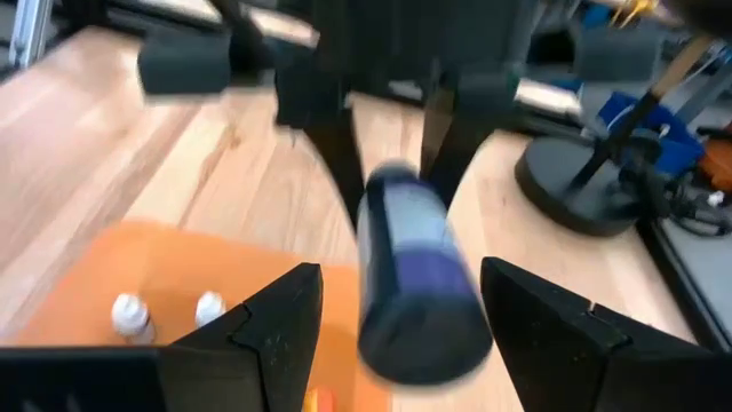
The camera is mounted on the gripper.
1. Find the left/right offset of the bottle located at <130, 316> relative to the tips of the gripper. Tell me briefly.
Something like 6.1 inches to the left.
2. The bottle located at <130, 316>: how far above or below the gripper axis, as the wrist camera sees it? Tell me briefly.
Estimate: 3.3 inches down.
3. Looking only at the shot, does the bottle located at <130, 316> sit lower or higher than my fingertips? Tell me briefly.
In the shot, the bottle located at <130, 316> appears lower than the fingertips.
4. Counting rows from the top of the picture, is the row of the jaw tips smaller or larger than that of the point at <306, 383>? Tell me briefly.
The row number is smaller for the jaw tips.
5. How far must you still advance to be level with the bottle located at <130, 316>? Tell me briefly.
The bottle located at <130, 316> is 3.4 inches ahead.
